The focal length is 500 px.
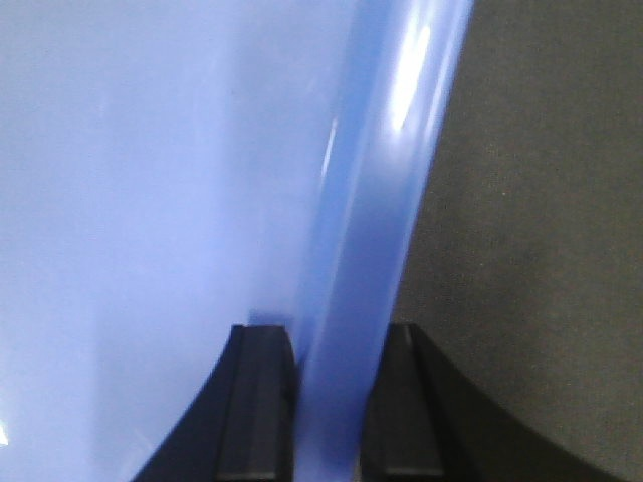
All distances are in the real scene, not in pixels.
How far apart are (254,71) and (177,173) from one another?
0.109ft

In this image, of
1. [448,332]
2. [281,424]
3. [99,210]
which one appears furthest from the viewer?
[448,332]

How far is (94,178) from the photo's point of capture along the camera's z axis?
0.424 feet

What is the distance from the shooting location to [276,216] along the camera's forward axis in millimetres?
135

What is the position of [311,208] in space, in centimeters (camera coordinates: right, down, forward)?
(-0.2, -0.4, 13.4)

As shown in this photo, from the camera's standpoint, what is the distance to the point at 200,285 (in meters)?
0.137

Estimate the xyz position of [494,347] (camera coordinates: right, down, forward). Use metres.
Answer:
(0.106, 0.075, 0.305)

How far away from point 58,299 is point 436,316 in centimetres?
21.9

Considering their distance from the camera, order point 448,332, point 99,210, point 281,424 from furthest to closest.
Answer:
point 448,332
point 99,210
point 281,424

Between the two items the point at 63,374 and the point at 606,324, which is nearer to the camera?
the point at 63,374

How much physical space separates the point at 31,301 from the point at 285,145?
0.080 metres

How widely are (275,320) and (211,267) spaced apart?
0.024 m

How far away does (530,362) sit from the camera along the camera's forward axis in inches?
12.07

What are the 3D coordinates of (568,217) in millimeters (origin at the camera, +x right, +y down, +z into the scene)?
(152, -4, 308)

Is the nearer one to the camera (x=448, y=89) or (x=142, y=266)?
(x=448, y=89)

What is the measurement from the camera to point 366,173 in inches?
3.71

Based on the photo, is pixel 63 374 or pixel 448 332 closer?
pixel 63 374

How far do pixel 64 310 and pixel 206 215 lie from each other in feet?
0.152

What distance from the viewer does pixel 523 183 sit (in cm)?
30.6

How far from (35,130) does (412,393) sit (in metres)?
0.110

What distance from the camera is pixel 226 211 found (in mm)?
133

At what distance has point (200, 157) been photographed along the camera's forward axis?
13.0cm

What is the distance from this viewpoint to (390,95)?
0.091 metres
